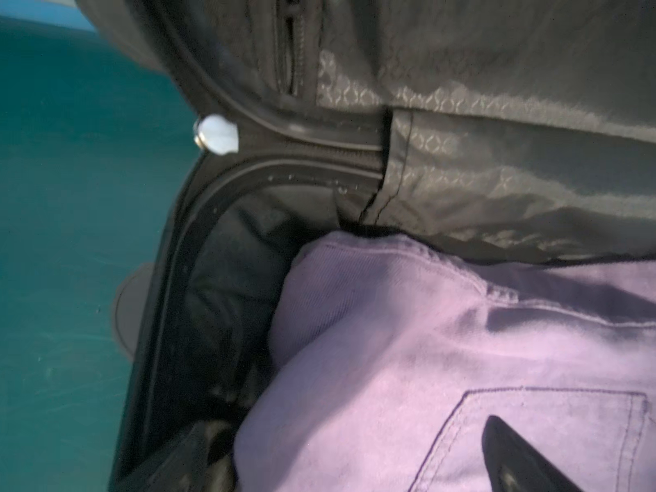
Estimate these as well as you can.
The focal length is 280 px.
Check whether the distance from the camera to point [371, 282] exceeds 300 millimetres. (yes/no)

no

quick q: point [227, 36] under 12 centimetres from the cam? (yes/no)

yes

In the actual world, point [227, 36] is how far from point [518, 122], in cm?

11.1 centimetres

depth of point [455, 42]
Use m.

0.092 metres

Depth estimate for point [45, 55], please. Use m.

0.216 metres

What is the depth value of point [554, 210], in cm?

12.5 centimetres

